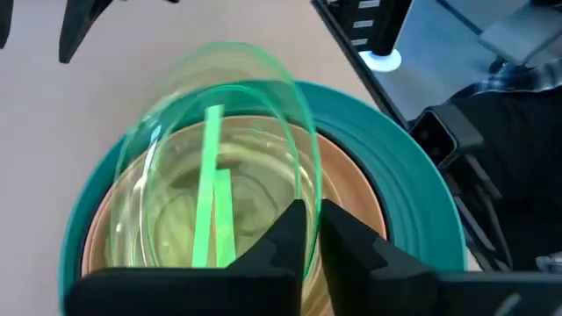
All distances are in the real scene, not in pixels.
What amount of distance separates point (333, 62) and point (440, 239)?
0.23 metres

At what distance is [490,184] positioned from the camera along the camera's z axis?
210 mm

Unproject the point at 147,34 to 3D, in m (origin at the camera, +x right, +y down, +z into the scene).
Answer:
(-0.174, -0.162, 0.361)

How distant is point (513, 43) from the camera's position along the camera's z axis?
1.768ft

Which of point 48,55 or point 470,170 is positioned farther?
point 48,55

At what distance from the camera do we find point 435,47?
1.86 meters

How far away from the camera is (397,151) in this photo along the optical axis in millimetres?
231

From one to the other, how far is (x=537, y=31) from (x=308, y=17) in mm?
471

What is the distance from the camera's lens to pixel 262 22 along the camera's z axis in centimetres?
38.8

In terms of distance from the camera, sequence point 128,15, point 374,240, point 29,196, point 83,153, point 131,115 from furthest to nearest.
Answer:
1. point 128,15
2. point 131,115
3. point 83,153
4. point 29,196
5. point 374,240

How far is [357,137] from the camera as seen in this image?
246mm

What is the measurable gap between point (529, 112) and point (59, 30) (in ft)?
2.30

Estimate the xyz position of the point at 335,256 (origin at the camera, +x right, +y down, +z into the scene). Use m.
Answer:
(0.015, 0.027, 0.079)

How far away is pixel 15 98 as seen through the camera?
28.7cm

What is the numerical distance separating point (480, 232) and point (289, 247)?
22.3 centimetres

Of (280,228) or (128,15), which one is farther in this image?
(128,15)

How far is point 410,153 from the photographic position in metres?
0.23
